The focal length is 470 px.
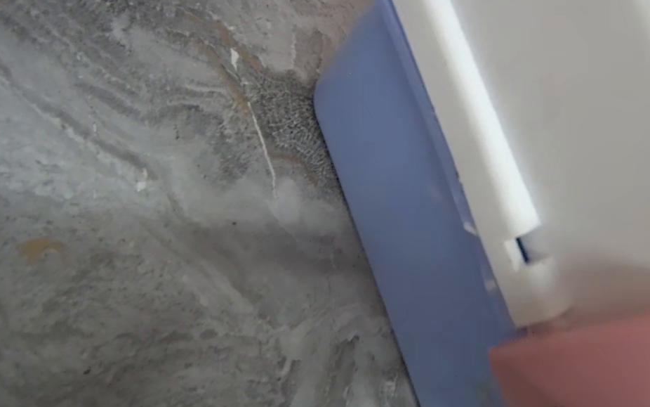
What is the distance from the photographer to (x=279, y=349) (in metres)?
0.158

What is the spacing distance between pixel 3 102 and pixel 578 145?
149 mm

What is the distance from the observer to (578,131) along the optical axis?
0.089 m

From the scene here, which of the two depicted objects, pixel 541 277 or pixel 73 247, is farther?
pixel 73 247

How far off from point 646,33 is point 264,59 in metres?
0.139

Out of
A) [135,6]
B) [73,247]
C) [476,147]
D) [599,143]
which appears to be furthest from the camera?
[135,6]

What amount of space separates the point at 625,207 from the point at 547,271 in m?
0.023

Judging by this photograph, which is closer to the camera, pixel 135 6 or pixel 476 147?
pixel 476 147

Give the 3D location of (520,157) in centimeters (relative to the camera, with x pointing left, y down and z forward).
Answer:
(-4.5, -1.0, 10.2)

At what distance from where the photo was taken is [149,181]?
15.9 cm

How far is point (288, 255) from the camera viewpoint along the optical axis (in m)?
0.168

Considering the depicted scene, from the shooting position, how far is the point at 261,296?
0.161 metres

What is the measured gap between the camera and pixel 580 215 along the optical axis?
0.304 feet

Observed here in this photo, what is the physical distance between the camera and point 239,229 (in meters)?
0.164

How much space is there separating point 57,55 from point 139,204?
0.156ft

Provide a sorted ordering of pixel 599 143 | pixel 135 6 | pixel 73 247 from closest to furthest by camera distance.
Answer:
1. pixel 599 143
2. pixel 73 247
3. pixel 135 6

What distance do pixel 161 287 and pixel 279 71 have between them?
0.083m

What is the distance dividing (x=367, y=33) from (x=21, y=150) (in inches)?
3.84

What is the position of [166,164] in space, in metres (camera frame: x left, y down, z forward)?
(0.046, -0.012, 0.162)

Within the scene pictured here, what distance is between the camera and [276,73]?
0.187 meters

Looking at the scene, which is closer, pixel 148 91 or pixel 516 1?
pixel 516 1

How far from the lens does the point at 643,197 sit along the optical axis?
81mm

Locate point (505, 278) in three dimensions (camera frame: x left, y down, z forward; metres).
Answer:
(-0.042, 0.016, 0.104)
